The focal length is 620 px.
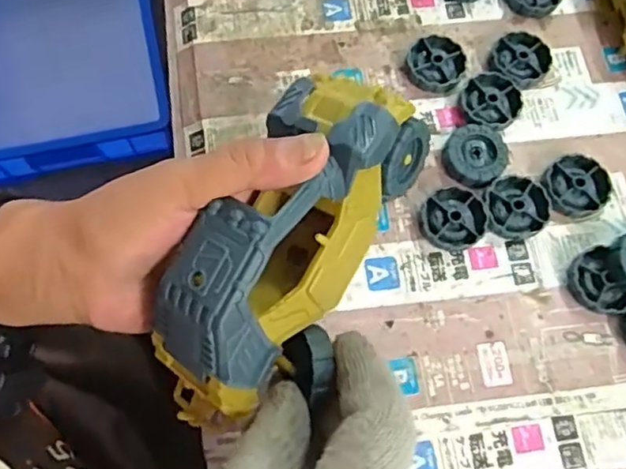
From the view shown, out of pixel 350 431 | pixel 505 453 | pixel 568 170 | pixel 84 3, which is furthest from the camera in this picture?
pixel 84 3

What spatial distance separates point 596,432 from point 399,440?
6.81 inches

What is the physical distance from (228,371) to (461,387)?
16.1 cm

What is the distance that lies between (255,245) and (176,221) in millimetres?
37

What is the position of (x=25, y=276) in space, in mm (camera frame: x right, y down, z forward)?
(-126, 18, 266)

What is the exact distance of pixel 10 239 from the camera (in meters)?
0.263

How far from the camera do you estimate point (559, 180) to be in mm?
390

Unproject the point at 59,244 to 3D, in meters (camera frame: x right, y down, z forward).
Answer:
(-0.106, 0.004, 0.254)

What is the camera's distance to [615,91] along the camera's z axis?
0.422m

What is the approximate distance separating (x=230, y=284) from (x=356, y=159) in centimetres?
7.4

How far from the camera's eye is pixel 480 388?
0.361m

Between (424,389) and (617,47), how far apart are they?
10.73 inches

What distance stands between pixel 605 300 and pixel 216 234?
24.4cm

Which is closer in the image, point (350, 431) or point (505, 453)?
point (350, 431)

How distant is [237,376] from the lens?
0.255 m

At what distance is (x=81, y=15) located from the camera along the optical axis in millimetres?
1211

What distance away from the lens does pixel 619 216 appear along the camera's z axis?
39.6cm

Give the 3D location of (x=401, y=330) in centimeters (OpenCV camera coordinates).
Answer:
(5.1, 5.5, 36.6)

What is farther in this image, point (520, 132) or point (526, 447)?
point (520, 132)

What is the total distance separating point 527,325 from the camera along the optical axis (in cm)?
37.3

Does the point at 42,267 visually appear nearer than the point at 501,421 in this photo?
Yes

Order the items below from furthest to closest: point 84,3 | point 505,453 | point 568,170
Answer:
point 84,3 > point 568,170 > point 505,453

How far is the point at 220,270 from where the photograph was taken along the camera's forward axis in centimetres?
24.7
